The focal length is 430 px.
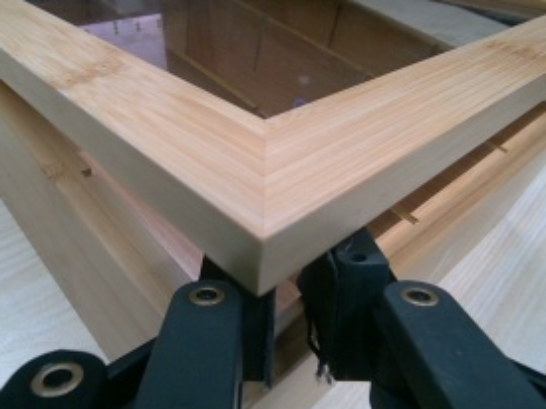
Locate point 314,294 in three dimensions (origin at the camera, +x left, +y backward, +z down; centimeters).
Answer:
(-0.8, -8.6, 1.8)

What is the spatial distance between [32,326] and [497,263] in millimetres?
229

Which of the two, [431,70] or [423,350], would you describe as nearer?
[423,350]

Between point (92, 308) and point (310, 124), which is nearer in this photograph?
point (310, 124)

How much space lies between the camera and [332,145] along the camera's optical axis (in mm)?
82

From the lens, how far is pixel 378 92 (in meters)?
0.102

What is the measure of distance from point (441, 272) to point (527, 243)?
0.083m

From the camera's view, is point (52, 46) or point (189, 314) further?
point (52, 46)

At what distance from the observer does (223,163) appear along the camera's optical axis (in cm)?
7.4

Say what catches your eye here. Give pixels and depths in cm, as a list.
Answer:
- lid (384, 139): 8.5 cm

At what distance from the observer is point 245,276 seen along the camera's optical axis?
0.228 ft

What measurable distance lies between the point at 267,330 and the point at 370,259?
0.022 m

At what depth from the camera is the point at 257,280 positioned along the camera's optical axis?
0.067 meters

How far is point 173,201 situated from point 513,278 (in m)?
0.218

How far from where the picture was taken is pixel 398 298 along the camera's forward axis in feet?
0.232

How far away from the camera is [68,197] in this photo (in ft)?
0.340

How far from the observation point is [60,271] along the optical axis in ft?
0.537

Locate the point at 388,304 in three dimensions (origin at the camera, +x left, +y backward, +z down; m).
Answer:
(-0.018, -0.070, 0.016)
